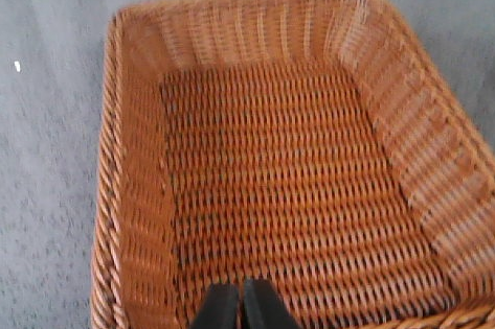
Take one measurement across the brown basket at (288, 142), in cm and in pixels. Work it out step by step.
True size ~ 23.7 cm
Opposite edges: (98, 195), (492, 156)
Size in the image = sqrt((492 - 98)**2 + (195 - 156)**2) = 396 px
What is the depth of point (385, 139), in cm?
39.9
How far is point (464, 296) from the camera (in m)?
0.305
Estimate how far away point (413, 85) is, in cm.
38.2
